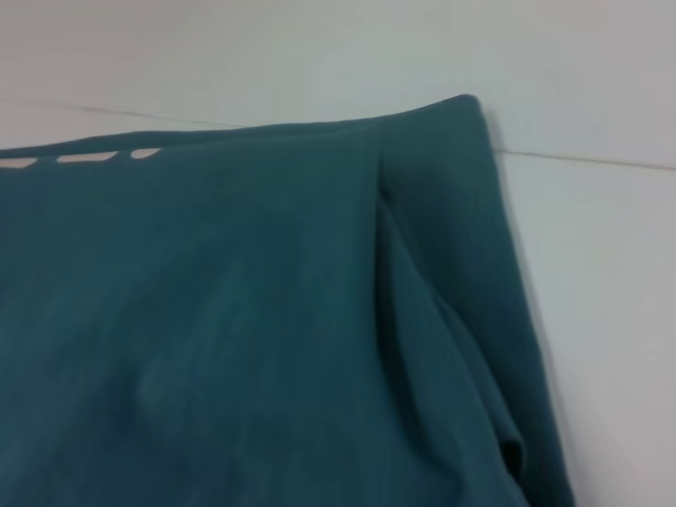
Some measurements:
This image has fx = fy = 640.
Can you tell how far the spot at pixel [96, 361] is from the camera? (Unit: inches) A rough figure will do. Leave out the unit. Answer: 10
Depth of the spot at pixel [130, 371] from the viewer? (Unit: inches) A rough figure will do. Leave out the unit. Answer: 10
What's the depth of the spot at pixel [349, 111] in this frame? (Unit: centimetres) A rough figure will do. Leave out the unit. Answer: 35
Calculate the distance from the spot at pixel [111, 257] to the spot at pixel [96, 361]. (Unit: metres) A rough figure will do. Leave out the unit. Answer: 0.06
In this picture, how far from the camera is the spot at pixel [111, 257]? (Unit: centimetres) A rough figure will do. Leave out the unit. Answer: 30
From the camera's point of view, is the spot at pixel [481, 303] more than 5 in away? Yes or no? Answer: Yes.
